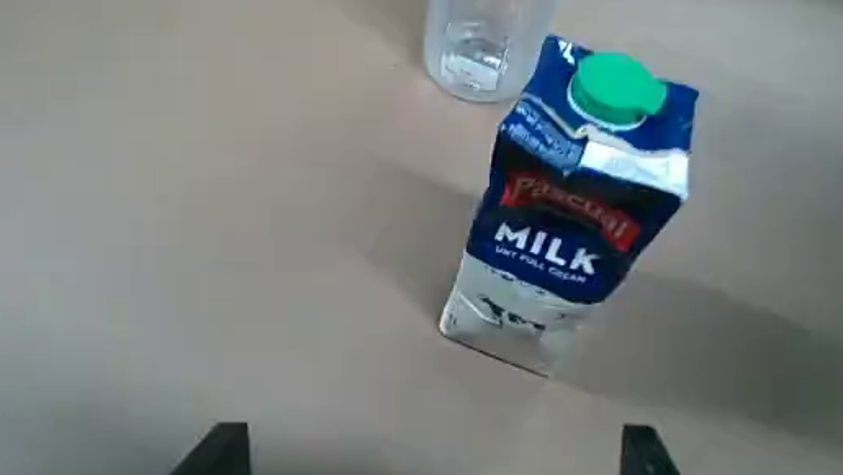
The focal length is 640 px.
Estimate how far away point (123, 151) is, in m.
0.412
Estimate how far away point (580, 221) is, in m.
0.245
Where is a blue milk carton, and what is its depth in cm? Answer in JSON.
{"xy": [588, 179], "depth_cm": 22.3}
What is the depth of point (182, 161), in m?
0.416
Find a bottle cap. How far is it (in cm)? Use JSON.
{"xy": [617, 92], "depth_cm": 23.9}
